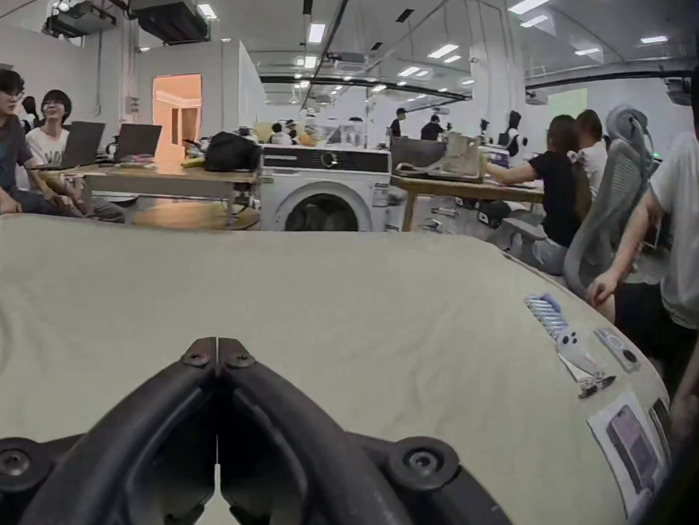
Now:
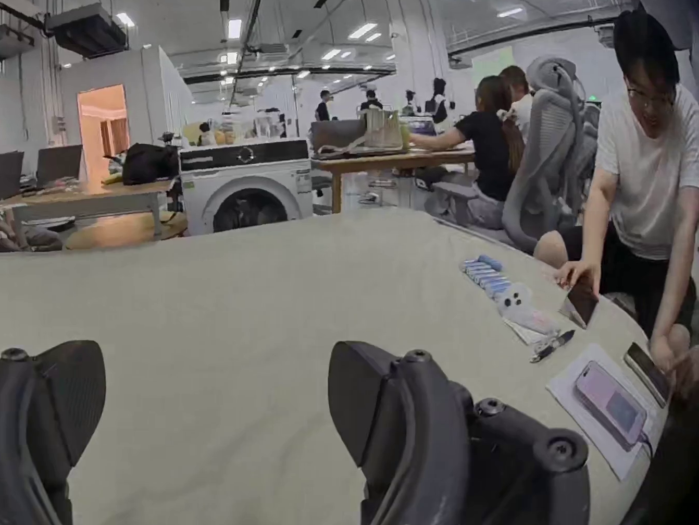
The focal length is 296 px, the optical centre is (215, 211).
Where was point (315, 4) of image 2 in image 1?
[398, 18]
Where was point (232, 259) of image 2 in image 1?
[312, 259]
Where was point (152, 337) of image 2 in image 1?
[238, 322]
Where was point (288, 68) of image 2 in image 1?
[364, 79]
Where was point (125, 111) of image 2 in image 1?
[199, 101]
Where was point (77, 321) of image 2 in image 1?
[157, 296]
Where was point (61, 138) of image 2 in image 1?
[132, 118]
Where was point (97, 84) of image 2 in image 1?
[174, 71]
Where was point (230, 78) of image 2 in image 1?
[305, 83]
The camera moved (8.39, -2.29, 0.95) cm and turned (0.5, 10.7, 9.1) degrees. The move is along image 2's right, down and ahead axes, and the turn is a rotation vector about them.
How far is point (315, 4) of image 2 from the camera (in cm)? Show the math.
Match in image 1: (398, 18)
Lens distortion: too large to triangulate
Depth ≈ 684.1 cm
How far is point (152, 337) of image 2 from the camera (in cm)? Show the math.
Match in image 1: (238, 322)
Lens distortion: too large to triangulate
Depth ≈ 45.3 cm
